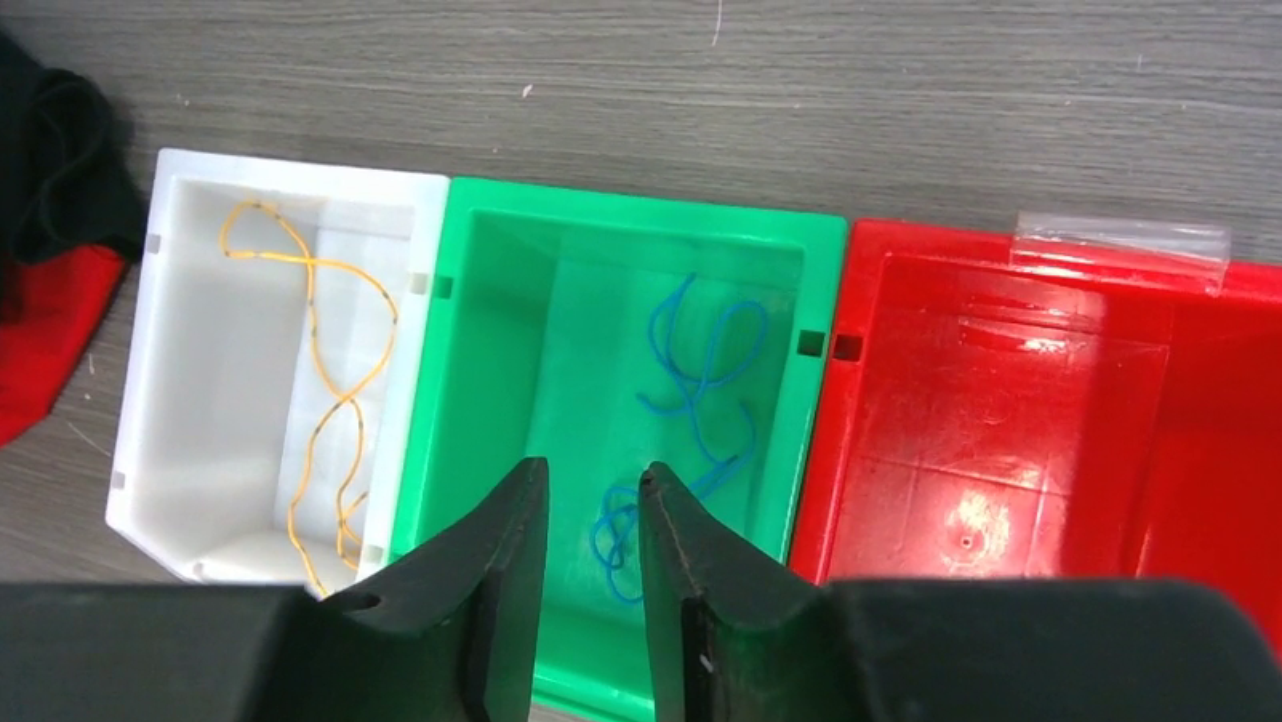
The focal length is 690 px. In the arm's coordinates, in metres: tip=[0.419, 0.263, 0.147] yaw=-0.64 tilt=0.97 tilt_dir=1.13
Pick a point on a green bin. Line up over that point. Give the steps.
Green bin: at (567, 377)
Where the gripper would land: (687, 460)
Gap right in the picture ≈ -0.049 m
Gap up in the picture ≈ 0.034 m
Picture right, in the arm's axes = (cos(yaw), sin(yaw)) = (cos(-0.64), sin(-0.64)) = (0.802, -0.597)
Picture up, in the arm's axes = (-sin(yaw), cos(yaw)) = (0.597, 0.802)
Move = gap right × picture right + gap up × picture up = -0.049 × (0.802, -0.597) + 0.034 × (0.597, 0.802) = (-0.019, 0.057) m
Goal = tip + move = (0.419, 0.263) + (-0.019, 0.057) = (0.400, 0.320) m
Length of the move = √((-0.019)² + 0.057²) = 0.060 m
Already lined up (within 0.02 m)? 0.060 ≥ 0.02, so no
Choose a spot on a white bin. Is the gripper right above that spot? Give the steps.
White bin: at (228, 404)
Where the gripper would land: (687, 460)
Gap right in the picture ≈ -0.187 m
Gap up in the picture ≈ 0.023 m
Picture right, in the arm's axes = (cos(yaw), sin(yaw)) = (cos(-0.64), sin(-0.64)) = (0.802, -0.597)
Picture up, in the arm's axes = (-sin(yaw), cos(yaw)) = (0.597, 0.802)
Move = gap right × picture right + gap up × picture up = -0.187 × (0.802, -0.597) + 0.023 × (0.597, 0.802) = (-0.136, 0.130) m
Goal = tip + move = (0.419, 0.263) + (-0.136, 0.130) = (0.283, 0.393) m
Length of the move = √((-0.136)² + 0.130²) = 0.188 m
Lined up (within 0.02 m)? 0.188 ≥ 0.02, so no
